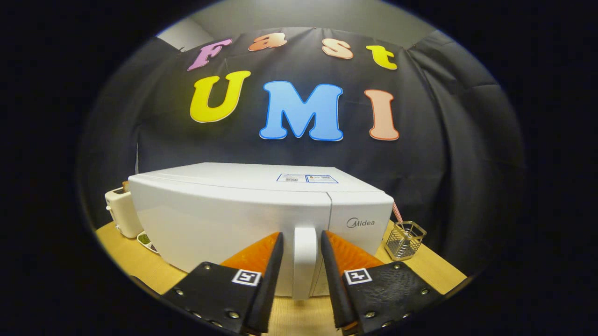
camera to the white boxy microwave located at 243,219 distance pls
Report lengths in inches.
roughly 5.3 inches
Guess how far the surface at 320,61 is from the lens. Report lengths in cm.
roughly 53.7 centimetres
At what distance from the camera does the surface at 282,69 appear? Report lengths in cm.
roughly 53.9 centimetres
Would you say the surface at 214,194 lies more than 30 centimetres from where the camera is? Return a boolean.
false
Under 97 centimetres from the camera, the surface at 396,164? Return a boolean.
true
